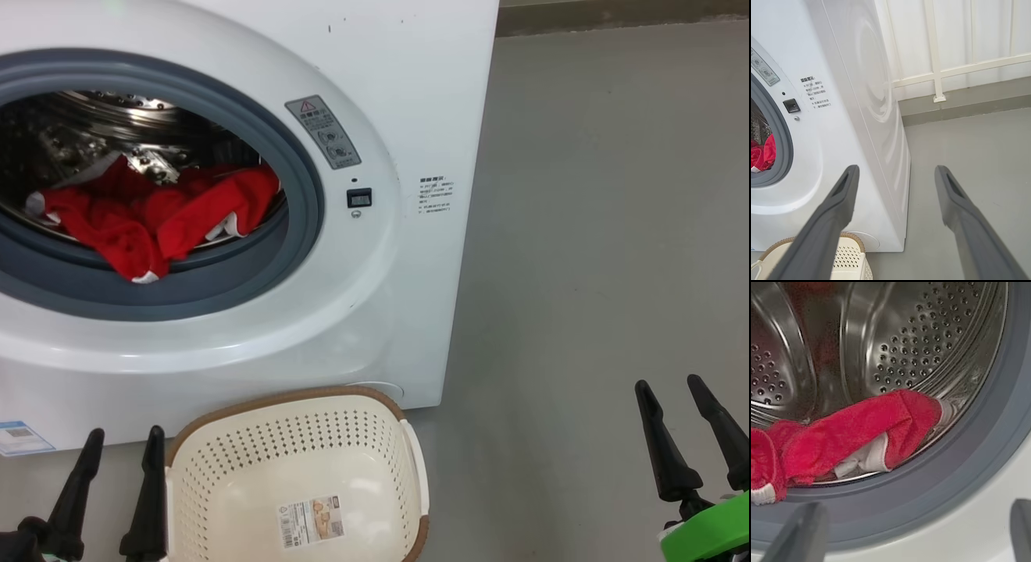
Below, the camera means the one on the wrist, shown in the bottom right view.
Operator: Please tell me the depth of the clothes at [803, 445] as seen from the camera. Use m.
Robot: The clothes at [803, 445] sits about 0.395 metres away.
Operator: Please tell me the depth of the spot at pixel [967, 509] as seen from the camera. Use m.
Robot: The spot at pixel [967, 509] sits about 0.363 metres away.
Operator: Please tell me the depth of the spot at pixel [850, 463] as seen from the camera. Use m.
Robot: The spot at pixel [850, 463] sits about 0.412 metres away.
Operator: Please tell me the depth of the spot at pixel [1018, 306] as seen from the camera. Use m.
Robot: The spot at pixel [1018, 306] sits about 0.302 metres away.
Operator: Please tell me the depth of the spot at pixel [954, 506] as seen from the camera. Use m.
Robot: The spot at pixel [954, 506] sits about 0.358 metres away.
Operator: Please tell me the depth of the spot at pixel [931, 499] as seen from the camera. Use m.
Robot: The spot at pixel [931, 499] sits about 0.349 metres away.
